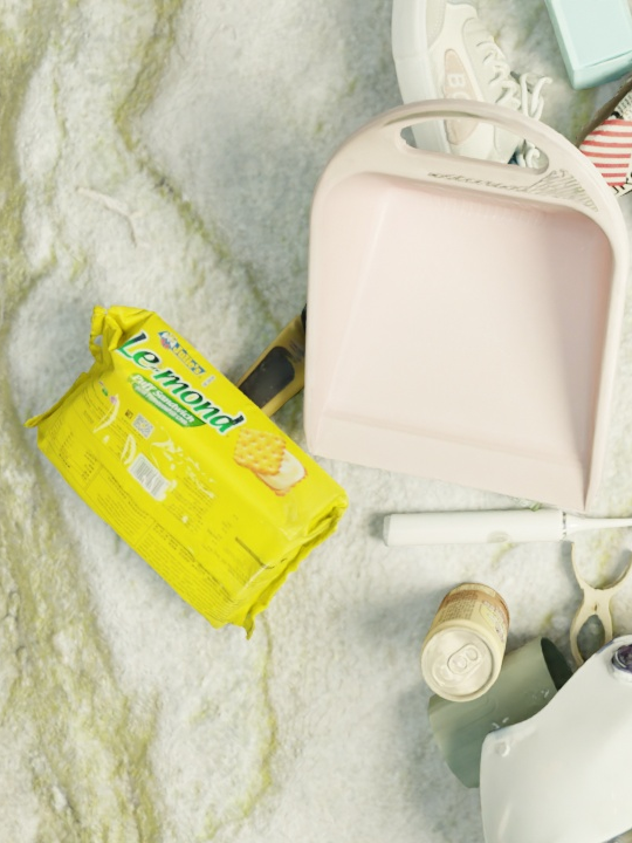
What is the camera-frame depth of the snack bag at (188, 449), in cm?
81.3
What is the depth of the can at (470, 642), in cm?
80.7
